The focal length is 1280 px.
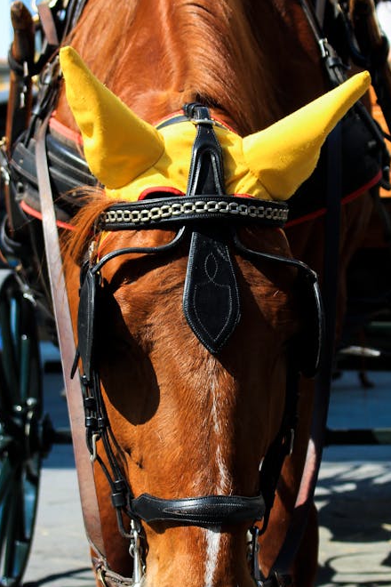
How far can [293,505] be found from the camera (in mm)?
2752

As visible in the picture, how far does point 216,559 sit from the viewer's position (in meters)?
1.97

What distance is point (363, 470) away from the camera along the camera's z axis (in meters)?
6.54

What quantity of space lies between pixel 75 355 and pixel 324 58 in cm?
98

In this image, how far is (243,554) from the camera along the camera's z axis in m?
2.01

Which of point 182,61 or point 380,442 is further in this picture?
point 380,442

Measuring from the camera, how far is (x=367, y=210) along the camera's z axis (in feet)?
11.0

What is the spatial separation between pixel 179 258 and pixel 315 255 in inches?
34.3

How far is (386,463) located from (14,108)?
384cm

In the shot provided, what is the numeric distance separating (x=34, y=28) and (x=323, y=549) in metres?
2.36

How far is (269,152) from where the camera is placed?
7.17 ft

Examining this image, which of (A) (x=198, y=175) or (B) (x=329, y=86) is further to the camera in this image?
(B) (x=329, y=86)

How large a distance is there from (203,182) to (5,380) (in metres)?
2.33

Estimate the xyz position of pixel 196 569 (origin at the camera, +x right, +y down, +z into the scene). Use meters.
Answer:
(0.00, 0.42, 1.96)

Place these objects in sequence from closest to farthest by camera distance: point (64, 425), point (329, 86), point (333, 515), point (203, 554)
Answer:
point (203, 554) → point (329, 86) → point (333, 515) → point (64, 425)

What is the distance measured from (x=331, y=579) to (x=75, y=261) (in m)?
2.34

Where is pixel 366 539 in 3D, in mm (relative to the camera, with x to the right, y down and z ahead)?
(660, 948, 4936)

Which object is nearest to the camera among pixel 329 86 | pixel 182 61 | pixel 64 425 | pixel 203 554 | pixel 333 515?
pixel 203 554

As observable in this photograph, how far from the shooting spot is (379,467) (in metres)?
6.67

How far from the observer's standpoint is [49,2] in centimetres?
333

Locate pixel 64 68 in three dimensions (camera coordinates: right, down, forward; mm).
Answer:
(-213, -364, 2084)

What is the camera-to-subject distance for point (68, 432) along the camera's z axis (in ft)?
14.3

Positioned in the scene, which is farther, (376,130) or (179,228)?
(376,130)
